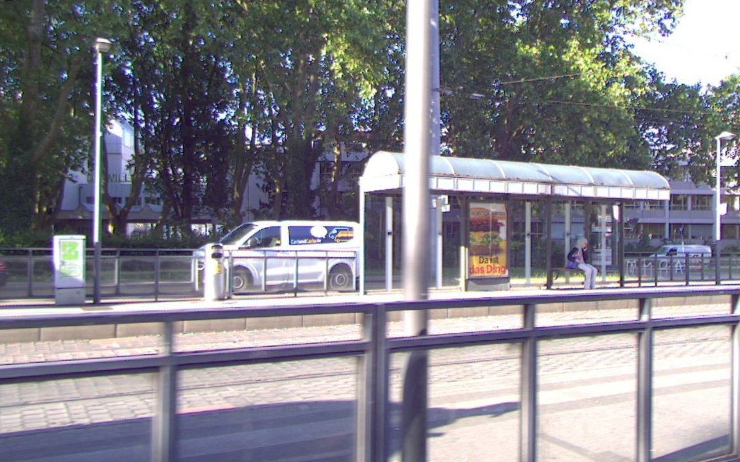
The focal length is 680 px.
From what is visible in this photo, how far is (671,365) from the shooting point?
6298 millimetres

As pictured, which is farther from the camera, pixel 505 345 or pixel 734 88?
pixel 734 88

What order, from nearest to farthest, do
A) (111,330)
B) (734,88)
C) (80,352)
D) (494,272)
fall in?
(80,352) → (111,330) → (494,272) → (734,88)

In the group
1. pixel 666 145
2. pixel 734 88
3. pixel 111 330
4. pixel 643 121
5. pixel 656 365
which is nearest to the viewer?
pixel 656 365

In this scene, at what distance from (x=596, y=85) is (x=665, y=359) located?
2370 centimetres

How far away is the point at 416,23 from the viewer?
2.61 meters

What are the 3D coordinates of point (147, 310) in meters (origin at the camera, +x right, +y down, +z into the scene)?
(-3.39, 1.17, 10.59)

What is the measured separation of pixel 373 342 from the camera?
9.97 m

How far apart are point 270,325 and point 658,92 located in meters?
33.0

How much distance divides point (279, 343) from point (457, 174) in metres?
6.39

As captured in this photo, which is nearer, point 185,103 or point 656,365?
point 656,365

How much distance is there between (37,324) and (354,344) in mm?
4504

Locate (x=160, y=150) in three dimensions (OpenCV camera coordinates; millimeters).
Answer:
(-11076, -4125, 36783)

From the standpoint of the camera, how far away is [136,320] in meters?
10.5

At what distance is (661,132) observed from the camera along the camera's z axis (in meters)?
37.1

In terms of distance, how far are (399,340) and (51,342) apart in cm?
472

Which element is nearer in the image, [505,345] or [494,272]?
[505,345]

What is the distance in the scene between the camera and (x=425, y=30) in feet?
8.41

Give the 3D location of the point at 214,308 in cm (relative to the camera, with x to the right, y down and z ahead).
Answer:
(-248, 120, 1108)

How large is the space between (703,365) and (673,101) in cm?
3372

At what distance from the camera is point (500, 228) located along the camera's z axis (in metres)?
17.2

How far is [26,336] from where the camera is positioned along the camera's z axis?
9.74m

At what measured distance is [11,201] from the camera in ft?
82.8
